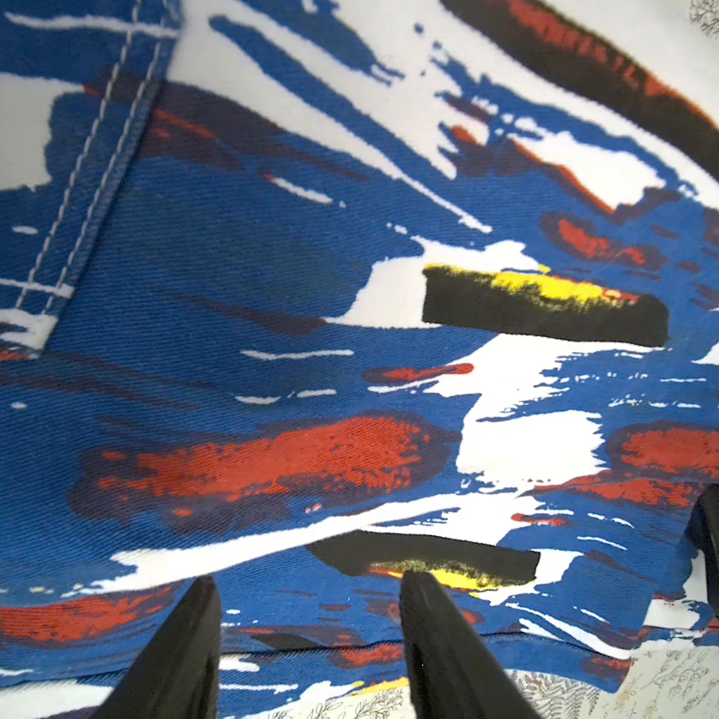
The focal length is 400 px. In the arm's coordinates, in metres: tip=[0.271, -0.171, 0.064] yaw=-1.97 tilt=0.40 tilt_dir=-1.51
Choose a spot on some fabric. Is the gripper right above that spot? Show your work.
Fabric: pixel (474, 288)
Where the gripper would land: (253, 470)
Offset right in the picture ≈ 0.073 m
Offset up in the picture ≈ 0.059 m
Picture right, in the arm's axes = (cos(yaw), sin(yaw)) = (cos(-1.97), sin(-1.97)) = (-0.389, -0.921)
Picture up, in the arm's axes = (-sin(yaw), cos(yaw)) = (0.921, -0.389)
Move = offset right × picture right + offset up × picture up = 0.073 × (-0.389, -0.921) + 0.059 × (0.921, -0.389) = (0.026, -0.090) m
New position = tip + move = (0.271, -0.171) + (0.026, -0.090) = (0.297, -0.261) m
Length of the move = √(0.026² + (-0.090)²) = 0.094 m
Lined up (within 0.02 m)? 0.094 ≥ 0.02, so no
